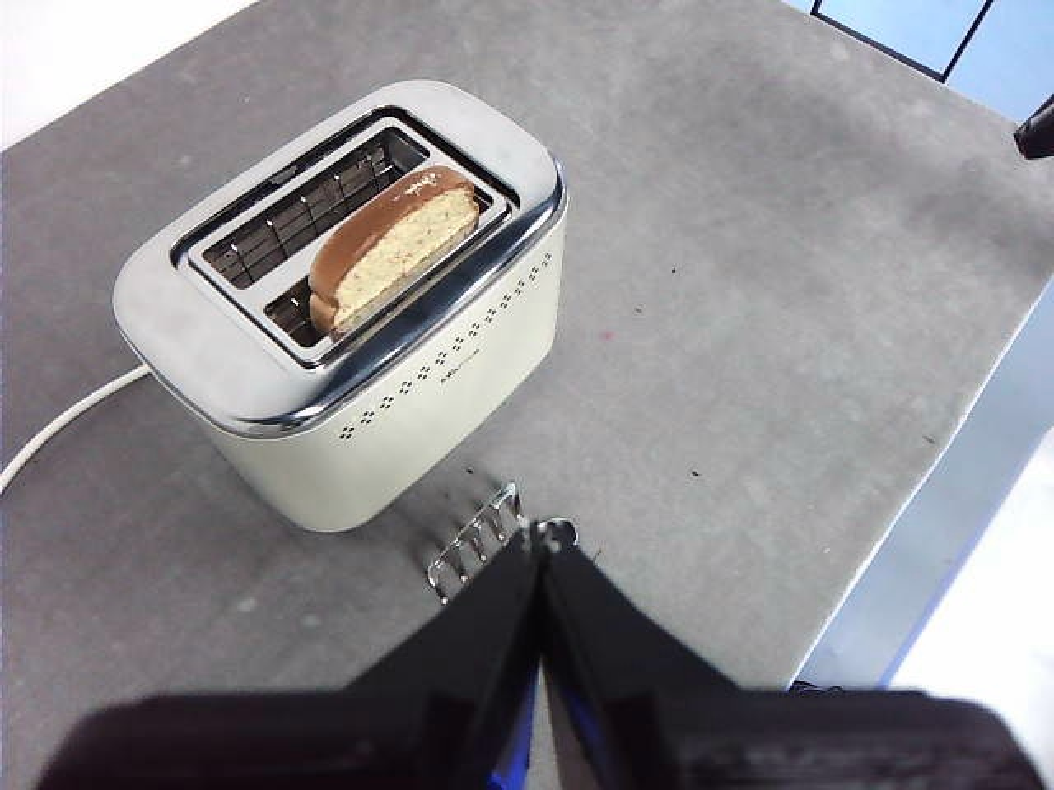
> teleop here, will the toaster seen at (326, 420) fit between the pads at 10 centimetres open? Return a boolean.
false
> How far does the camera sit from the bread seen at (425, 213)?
39.5 centimetres
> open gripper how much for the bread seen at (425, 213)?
4.6 centimetres
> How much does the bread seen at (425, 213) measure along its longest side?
10.8 centimetres
